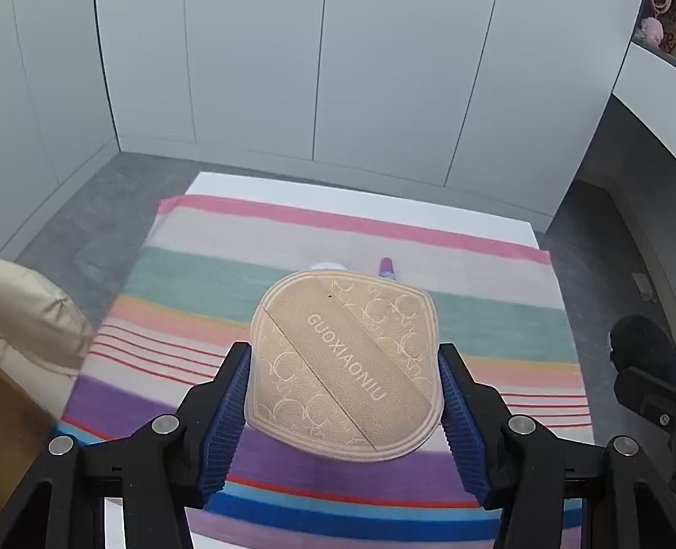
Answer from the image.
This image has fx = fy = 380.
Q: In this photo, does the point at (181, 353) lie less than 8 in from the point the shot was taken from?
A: no
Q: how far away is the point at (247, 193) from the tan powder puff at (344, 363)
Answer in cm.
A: Close to 46.6 cm.
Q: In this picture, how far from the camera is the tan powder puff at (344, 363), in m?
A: 0.109 m or so.
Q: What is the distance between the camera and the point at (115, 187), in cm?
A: Around 123.2 cm.
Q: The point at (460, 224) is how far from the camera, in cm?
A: I'd estimate 52.9 cm.
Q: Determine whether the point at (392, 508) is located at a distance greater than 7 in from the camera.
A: yes
